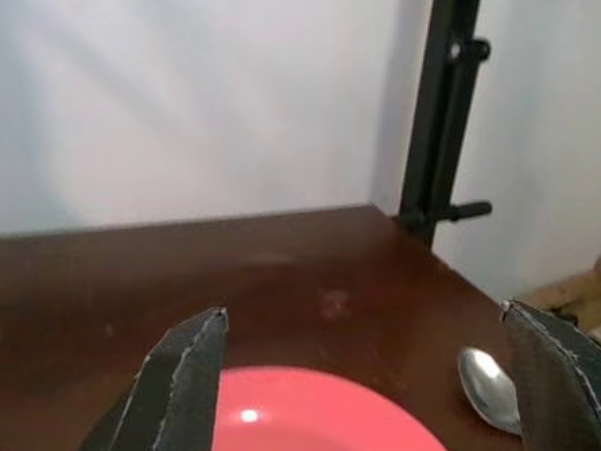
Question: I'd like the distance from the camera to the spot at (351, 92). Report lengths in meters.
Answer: 0.931

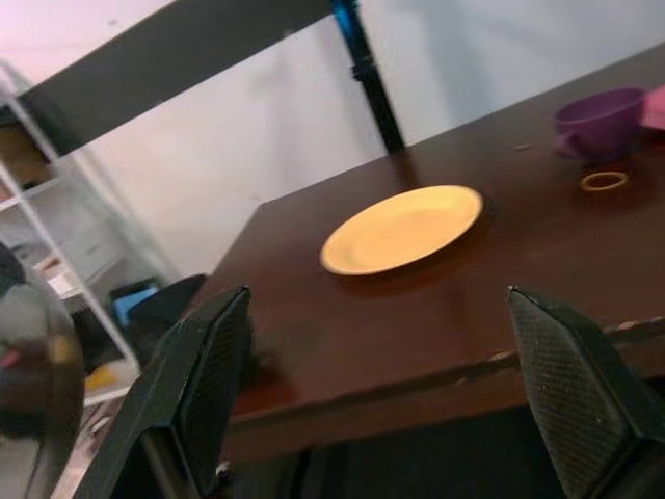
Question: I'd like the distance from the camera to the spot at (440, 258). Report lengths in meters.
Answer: 0.429

